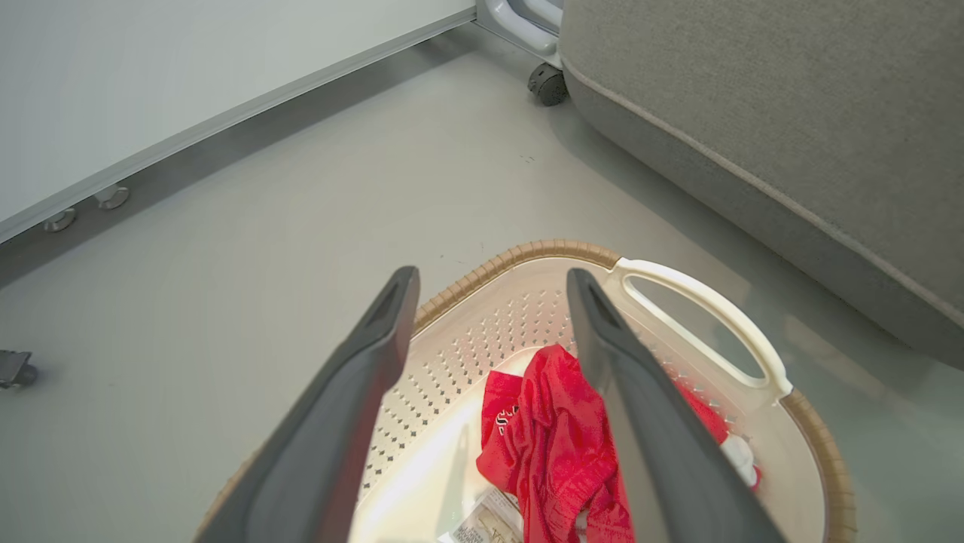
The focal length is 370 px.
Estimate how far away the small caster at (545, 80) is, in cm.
54.6
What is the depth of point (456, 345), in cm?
26.7
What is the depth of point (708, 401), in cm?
23.0
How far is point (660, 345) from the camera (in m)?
0.24
